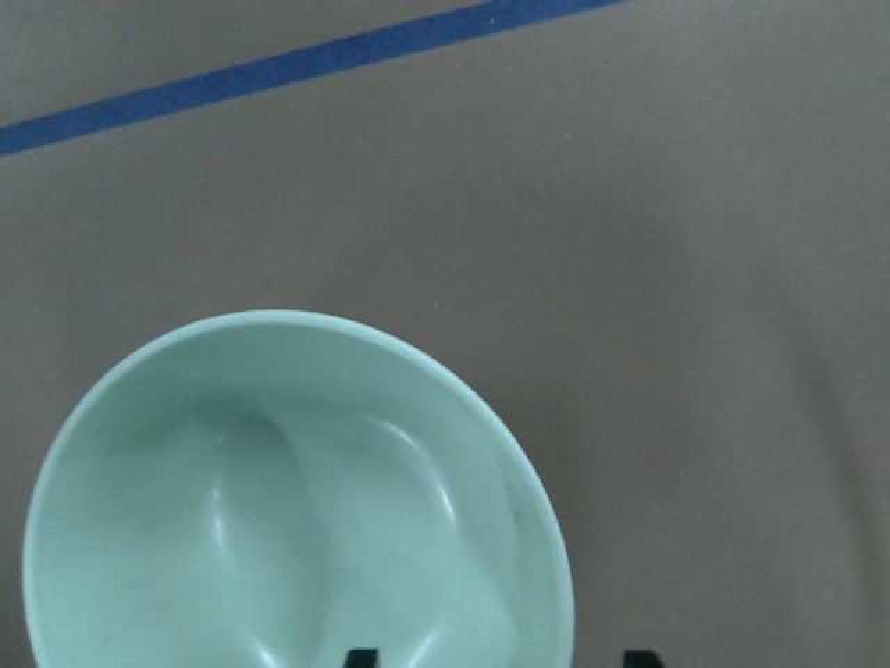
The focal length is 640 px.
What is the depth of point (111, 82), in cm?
21.5
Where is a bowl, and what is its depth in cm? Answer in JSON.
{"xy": [280, 490], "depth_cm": 19.7}
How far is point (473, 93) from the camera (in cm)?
19.5
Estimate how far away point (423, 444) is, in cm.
19.0
